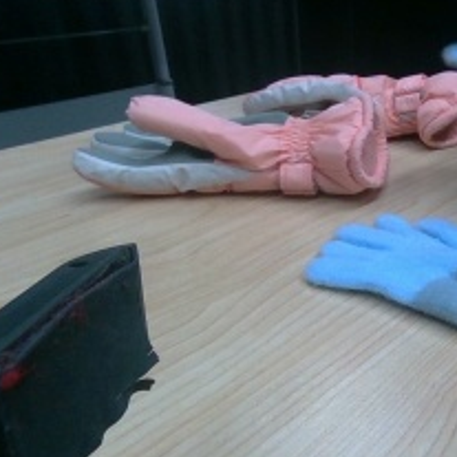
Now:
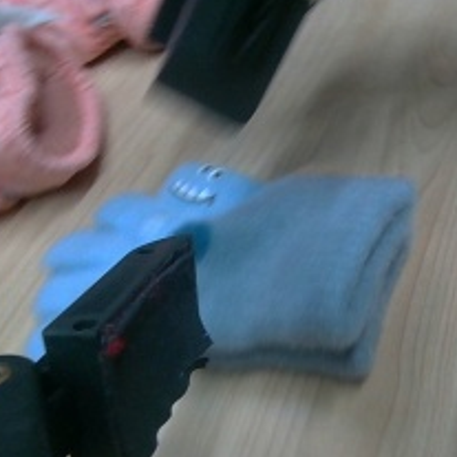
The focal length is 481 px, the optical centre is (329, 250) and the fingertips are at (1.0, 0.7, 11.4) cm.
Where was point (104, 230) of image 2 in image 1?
[381, 229]
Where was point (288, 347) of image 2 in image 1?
out of view
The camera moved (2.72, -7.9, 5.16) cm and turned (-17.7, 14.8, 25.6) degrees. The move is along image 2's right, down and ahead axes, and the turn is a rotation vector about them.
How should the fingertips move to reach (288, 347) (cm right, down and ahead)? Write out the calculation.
In image 1: out of view, so can't triangulate
Estimated depth ~ 14.1 cm
Right of the camera = (x - centre x) * depth / focal length = (288 - 329) * 14.1 / 481 = -1.2 cm
Down from the camera = (y - centre y) * depth / focal length = (347 - 250) * 14.1 / 481 = 2.8 cm
From the fingertips = (right, down, depth) - fingertips = (-1.2, 2.8, 14.1) - (1.0, 0.7, 11.4) = (-2.2, 2.1, 2.7) cm
Is that point where the fingertips would close? no
